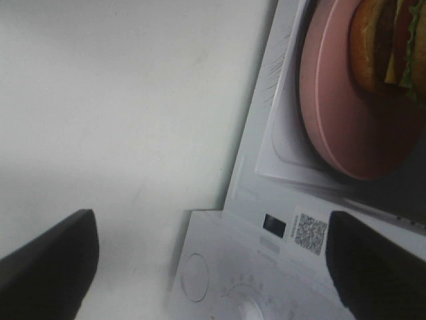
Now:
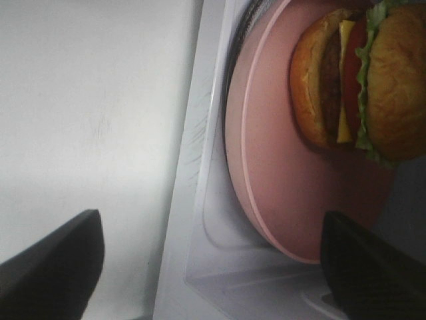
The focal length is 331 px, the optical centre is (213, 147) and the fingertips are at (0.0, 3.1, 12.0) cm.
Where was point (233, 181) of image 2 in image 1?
[301, 105]
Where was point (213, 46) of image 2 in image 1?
out of view
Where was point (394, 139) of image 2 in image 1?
out of view
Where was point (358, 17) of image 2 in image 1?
out of view
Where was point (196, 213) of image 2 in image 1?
[268, 127]
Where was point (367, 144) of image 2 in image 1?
[408, 84]
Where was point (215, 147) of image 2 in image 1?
[287, 79]
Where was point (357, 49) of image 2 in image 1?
[410, 7]
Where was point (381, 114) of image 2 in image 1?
[424, 58]
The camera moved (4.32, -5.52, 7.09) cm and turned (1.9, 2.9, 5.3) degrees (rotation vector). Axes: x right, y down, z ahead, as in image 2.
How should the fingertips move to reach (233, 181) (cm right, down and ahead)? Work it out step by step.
In image 1: (301, 105)
Lens distortion: small
Corrected for the turn = (301, 105) rotated by (-1.9, -2.9, -5.3) degrees = (279, 109)
Parallax in y = 109 − 181 = -72 px
Pixels from centre = 109 − 147 = -38 px
Depth = (focal length × move down − pixels from centre × move ahead) / parallax = (331 × (-5.52) − (-38) × 7.09) / (-72) = (-1827.12 − (-269.42)) / (-72) = -1557.7 / (-72) = 21.6 cm
Right of the camera = (x − centre x) × depth / focal length = (233 − 213) × 21.6 / 331 = 1.3 cm
Down from the camera = (y − centre y) × depth / focal length = (181 − 147) × 21.6 / 331 = 2.2 cm
Offset = (right, down, depth) − fingertips = (1.3, 2.2, 21.6) − (0.0, 3.1, 12.0) = (1.3, -0.9, 9.6) cm
Would the fingertips close on that exact spot? no
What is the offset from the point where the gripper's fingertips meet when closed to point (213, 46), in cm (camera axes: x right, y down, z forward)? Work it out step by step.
In image 1: out of view, so can't triangulate
Depth ≈ 22.3 cm
Right of the camera = (x − centre x) × depth / focal length = (213 − 213) × 22.3 / 331 = 0.0 cm
Down from the camera = (y − centre y) × depth / focal length = (46 − 147) × 22.3 / 331 = -6.8 cm
Offset = (right, down, depth) − fingertips = (0.0, -6.8, 22.3) − (0.0, 3.1, 12.0) = (0.0, -9.9, 10.3) cm
Would the fingertips close on that exact spot? no
